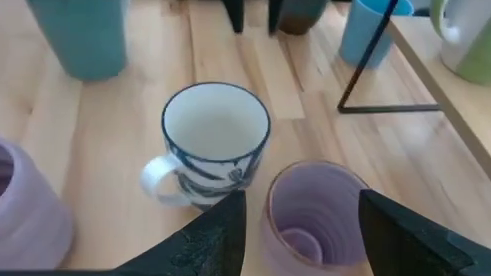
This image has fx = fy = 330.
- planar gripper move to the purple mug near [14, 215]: Left 172 mm, down 54 mm.
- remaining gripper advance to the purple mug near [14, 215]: 75 mm.
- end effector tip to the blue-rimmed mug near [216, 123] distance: 206 mm.
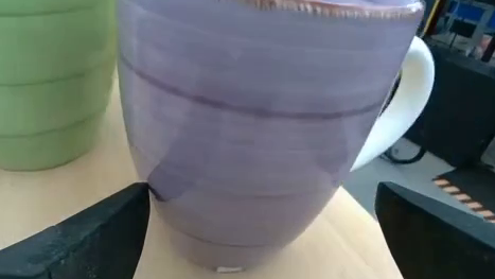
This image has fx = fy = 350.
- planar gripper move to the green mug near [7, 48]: Left 95 mm, up 42 mm.
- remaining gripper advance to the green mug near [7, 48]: 34 mm.
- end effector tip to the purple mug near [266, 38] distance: 59 mm.
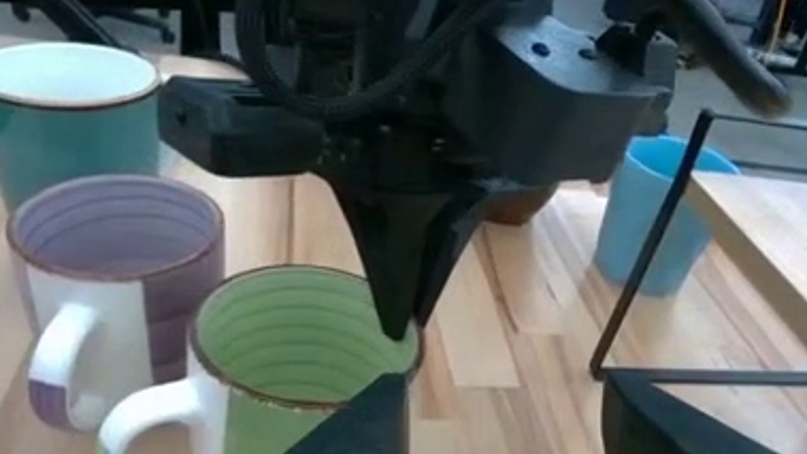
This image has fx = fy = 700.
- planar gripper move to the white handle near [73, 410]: Left 162 mm, down 91 mm.
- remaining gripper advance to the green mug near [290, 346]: 160 mm.
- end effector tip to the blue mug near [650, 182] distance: 400 mm.
